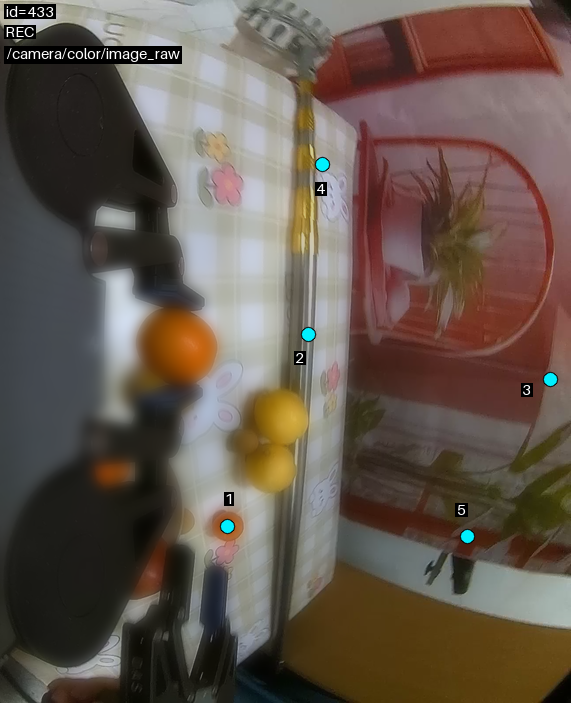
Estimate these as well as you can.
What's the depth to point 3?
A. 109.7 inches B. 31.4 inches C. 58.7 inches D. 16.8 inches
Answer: D
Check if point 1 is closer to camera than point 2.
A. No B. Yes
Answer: B
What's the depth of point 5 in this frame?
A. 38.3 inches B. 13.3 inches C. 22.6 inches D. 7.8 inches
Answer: C
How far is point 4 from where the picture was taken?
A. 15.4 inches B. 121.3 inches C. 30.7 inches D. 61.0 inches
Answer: A
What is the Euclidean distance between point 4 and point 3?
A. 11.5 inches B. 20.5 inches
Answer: B
